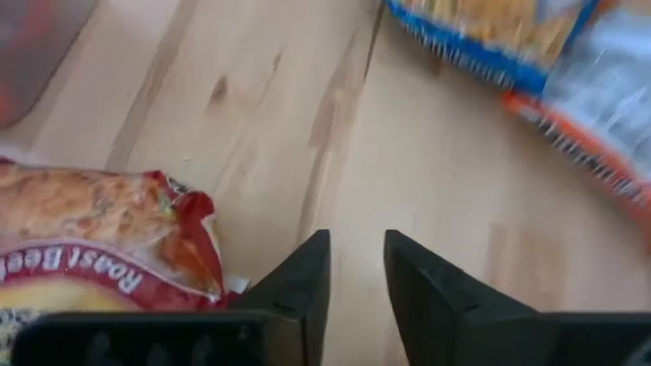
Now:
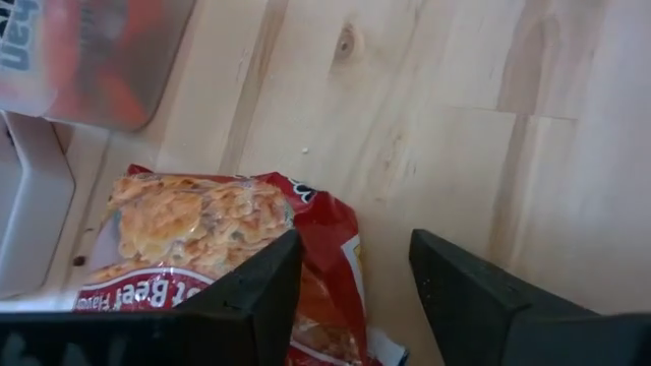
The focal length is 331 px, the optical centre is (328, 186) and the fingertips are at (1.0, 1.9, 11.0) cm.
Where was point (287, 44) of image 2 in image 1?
[174, 82]
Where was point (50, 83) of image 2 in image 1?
out of view
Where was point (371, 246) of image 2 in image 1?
[229, 223]
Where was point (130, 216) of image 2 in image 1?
[13, 199]
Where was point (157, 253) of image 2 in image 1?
[47, 228]
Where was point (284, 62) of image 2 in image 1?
[170, 95]
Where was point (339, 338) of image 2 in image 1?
[204, 279]
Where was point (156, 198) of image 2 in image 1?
[42, 185]
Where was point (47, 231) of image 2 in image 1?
out of view
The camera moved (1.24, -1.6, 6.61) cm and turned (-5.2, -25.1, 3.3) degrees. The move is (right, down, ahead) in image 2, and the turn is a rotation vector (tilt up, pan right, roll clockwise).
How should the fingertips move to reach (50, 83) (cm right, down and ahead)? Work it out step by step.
Same point in image 1: out of view, so can't triangulate
Depth ≈ 13.5 cm
Right of the camera ≈ -11.5 cm
Down from the camera ≈ -4.2 cm
Offset = (right, down, depth) − fingertips = (-11.5, -4.2, 13.5) − (1.0, 1.9, 11.0) = (-12.5, -6.1, 2.5) cm
Between the fingers? no
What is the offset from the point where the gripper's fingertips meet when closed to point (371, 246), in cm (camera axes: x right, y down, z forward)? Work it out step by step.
Same point in image 1: (229, 223)
Lens distortion: small
Without the rotation = (229, 223) rotated by (5.2, 25.1, -3.3) degrees = (379, 193)
Shift in y = 193 − 246 = -53 px
Pixels from centre = 193 − 186 = 7 px
Depth = (focal length × move down − pixels from centre × move ahead) ÷ shift = (331 × (-1.6) − 7 × 6.61) ÷ (-53) = (-529.6 − 46.27) ÷ (-53) = -575.87 ÷ (-53) = 10.9 cm
Right of the camera = (x − centre x) × depth ÷ focal length = (371 − 328) × 10.9 ÷ 331 = 1.4 cm
Down from the camera = (y − centre y) × depth ÷ focal length = (246 − 186) × 10.9 ÷ 331 = 2.0 cm
Offset = (right, down, depth) − fingertips = (1.4, 2.0, 10.9) − (1.0, 1.9, 11.0) = (0.4, 0.1, -0.1) cm
Between the fingers? yes
